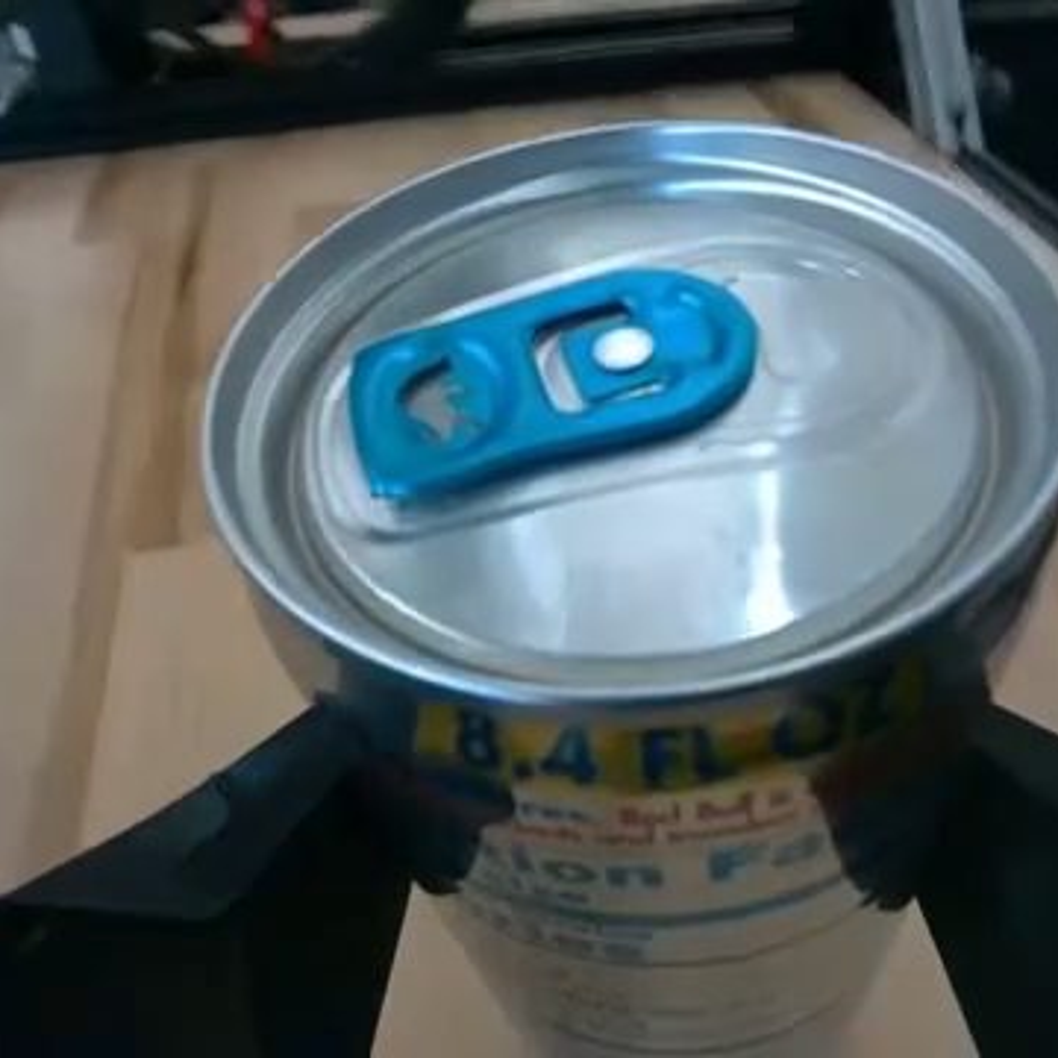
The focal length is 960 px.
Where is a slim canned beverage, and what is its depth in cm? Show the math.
Location: (648, 412)
Edges: (211, 404), (958, 703)
Size in the image = √((958 − 211)² + (703 − 404)²) = 805 px
Actual size ≈ 6.4 cm
Depth = focal length × actual size / size in the image = 960 × 6.4 / 805 = 7.6 cm
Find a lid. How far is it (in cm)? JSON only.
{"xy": [671, 559], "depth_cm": 7.1}
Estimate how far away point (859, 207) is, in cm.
8.9
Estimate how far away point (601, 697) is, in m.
0.059
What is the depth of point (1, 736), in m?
0.204
